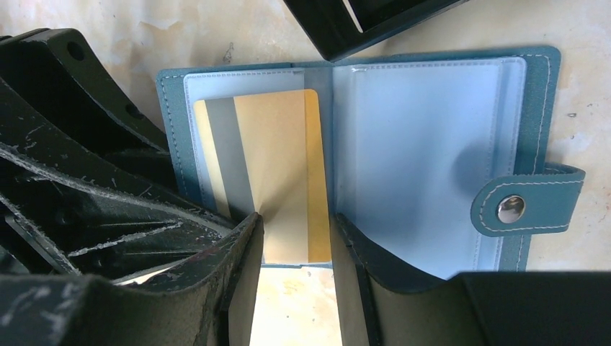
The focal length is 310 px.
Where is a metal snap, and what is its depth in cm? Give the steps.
Location: (512, 205)
Endpoints: (497, 209), (524, 209)
Apparent size = 524 - 497 = 27 px
Physical size ~ 1.0 cm
Distance = focal length * physical size / apparent size = 310 * 1.0 / 27 = 11.5 cm
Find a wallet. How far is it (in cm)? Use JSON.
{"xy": [446, 187], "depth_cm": 12.8}
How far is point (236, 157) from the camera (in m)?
0.141
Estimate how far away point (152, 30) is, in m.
0.166
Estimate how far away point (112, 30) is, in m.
0.176
